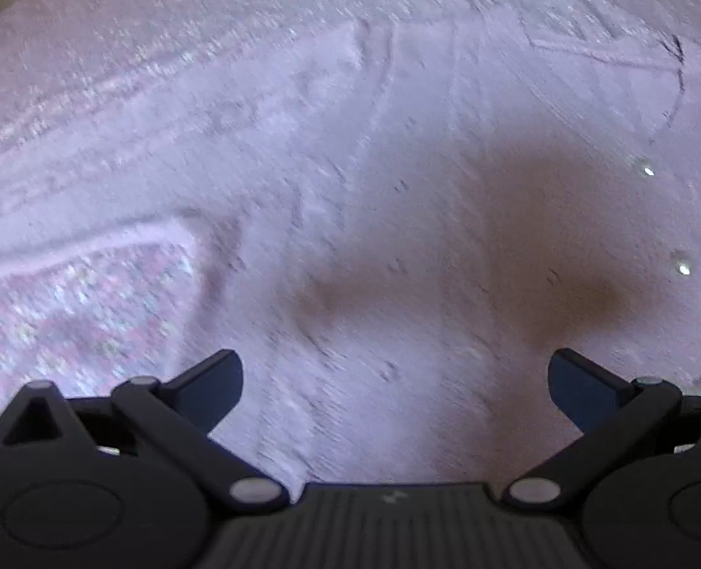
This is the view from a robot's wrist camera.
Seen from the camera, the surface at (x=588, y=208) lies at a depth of 0.223 meters.
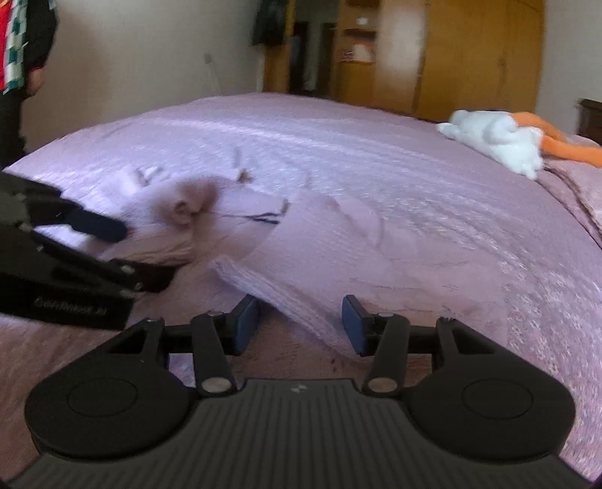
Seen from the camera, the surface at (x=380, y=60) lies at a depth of 2.161 meters.
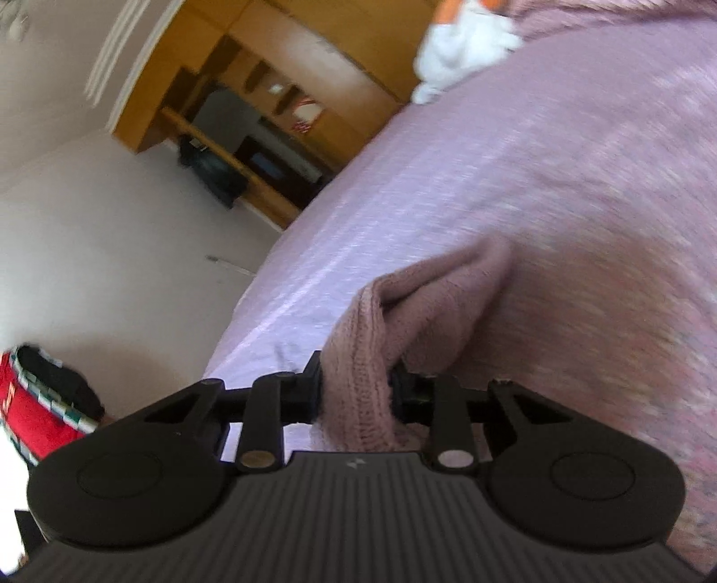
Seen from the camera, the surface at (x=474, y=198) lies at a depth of 0.339 meters.
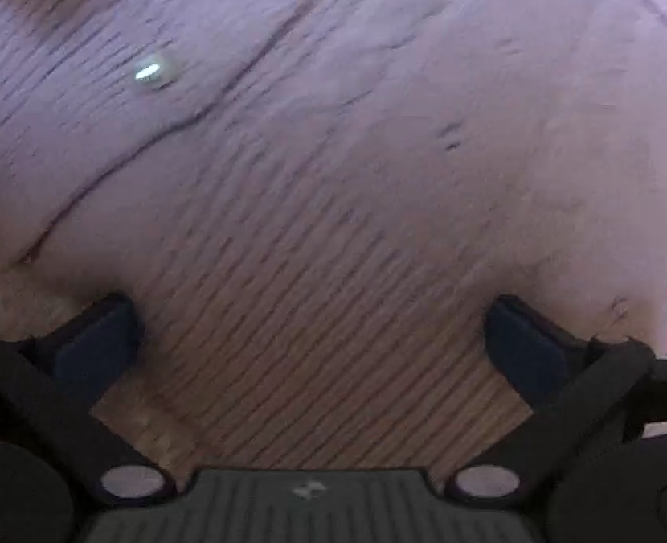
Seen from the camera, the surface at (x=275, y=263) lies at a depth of 0.134 meters.
